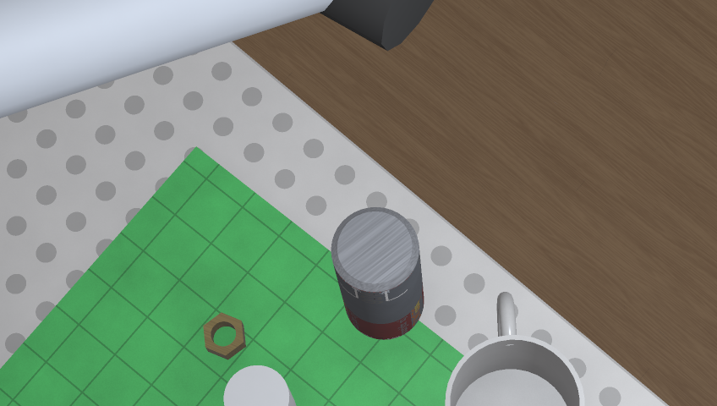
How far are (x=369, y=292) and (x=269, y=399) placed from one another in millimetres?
113

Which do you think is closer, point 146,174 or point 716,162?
point 146,174

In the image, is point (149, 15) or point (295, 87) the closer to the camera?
point (149, 15)

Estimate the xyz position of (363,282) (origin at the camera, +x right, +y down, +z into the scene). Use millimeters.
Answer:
(3, 47, 1043)

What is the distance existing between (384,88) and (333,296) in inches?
35.55

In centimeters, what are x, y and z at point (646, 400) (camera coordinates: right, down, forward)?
(18.9, 12.9, 114.9)

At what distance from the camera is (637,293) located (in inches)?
77.47

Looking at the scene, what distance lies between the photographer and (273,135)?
1220 millimetres

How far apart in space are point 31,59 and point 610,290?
122.1 cm

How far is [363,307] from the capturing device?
1087 mm

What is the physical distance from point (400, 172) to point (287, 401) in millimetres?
938

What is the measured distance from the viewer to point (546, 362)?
110.3 cm

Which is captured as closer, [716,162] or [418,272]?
[418,272]

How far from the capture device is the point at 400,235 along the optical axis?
41.35 inches

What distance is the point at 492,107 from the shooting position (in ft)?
6.708

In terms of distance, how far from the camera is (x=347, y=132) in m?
2.046

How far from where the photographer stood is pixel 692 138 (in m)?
2.019
